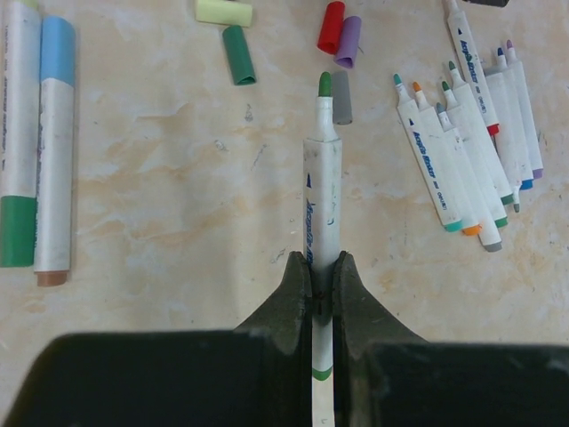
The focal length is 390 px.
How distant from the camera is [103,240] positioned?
191 mm

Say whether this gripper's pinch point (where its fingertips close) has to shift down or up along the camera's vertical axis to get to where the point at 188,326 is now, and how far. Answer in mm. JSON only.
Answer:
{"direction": "down", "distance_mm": 37}

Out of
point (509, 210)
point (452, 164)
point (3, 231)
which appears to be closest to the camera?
point (3, 231)

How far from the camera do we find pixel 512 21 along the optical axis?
0.298 meters

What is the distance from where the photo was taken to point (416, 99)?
25.7 centimetres

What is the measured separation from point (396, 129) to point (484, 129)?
0.228ft

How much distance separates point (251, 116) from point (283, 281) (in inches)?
5.19

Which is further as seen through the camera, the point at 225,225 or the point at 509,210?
the point at 509,210

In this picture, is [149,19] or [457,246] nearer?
[149,19]

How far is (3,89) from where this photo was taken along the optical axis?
7.31 inches

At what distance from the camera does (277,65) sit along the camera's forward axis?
0.229 meters

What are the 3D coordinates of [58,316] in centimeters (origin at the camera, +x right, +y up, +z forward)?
(-10.1, -4.6, 18.2)

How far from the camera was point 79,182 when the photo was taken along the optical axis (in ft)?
0.626

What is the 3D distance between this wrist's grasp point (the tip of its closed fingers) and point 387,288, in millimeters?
103

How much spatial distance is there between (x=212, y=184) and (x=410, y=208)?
12.7cm

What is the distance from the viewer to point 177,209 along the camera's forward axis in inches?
7.99

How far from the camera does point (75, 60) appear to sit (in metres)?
0.196

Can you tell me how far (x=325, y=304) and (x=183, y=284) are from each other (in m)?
0.123

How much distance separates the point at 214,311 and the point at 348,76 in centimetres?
16.4

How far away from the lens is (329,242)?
11.9cm

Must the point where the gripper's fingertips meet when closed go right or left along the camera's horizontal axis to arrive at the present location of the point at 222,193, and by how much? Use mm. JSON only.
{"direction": "left", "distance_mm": 48}

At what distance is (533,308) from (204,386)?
316 mm

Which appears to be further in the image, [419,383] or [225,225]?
[225,225]

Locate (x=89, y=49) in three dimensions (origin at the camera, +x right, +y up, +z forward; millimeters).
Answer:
(-95, 81, 198)

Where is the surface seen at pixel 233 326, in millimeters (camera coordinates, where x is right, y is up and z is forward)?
(-26, -59, 205)

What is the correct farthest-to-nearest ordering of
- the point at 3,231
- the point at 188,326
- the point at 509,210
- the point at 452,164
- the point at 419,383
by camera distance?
the point at 509,210
the point at 452,164
the point at 188,326
the point at 3,231
the point at 419,383

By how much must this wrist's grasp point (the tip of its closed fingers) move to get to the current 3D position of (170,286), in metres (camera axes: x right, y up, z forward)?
(-0.072, -0.017, 0.049)
